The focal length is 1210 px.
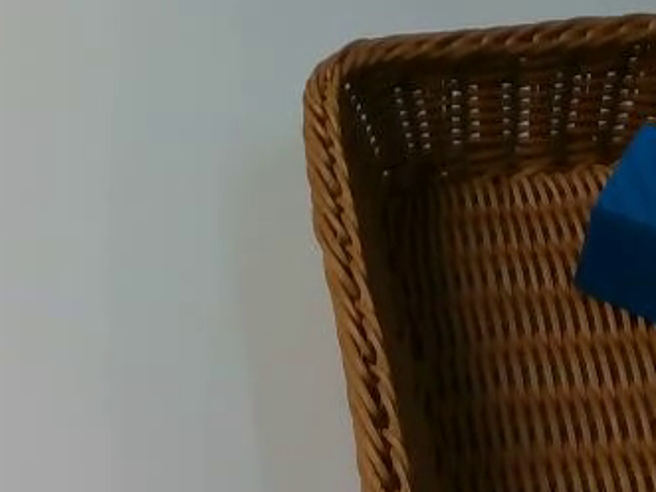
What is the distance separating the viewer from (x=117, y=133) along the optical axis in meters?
0.570

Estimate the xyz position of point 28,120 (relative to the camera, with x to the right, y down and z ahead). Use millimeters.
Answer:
(-143, -60, 577)

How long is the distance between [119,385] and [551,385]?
0.167 meters

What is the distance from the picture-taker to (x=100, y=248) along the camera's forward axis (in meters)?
0.522

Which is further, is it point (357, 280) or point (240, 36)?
point (240, 36)

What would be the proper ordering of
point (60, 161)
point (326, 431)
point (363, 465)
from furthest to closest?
1. point (60, 161)
2. point (326, 431)
3. point (363, 465)

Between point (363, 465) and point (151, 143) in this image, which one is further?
point (151, 143)

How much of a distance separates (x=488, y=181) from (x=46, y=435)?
0.719ft

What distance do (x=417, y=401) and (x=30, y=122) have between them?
0.241m

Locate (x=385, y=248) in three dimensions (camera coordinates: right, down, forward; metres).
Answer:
(0.024, 0.001, 0.509)

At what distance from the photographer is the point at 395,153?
530 mm

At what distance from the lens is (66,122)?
1.889 feet

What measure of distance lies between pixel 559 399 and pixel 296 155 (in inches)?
6.82

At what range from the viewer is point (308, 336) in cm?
49.0

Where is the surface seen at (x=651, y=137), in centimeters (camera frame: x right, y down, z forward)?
(12.3, -4.1, 47.3)

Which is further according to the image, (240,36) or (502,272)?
(240,36)

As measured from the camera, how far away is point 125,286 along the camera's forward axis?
508mm

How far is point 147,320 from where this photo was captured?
0.496 meters

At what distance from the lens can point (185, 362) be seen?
48.1 centimetres

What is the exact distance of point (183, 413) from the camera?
0.466 m

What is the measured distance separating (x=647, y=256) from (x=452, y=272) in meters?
0.081

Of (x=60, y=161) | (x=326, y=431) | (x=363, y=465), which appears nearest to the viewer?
(x=363, y=465)

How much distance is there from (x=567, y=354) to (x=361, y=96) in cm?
13.4
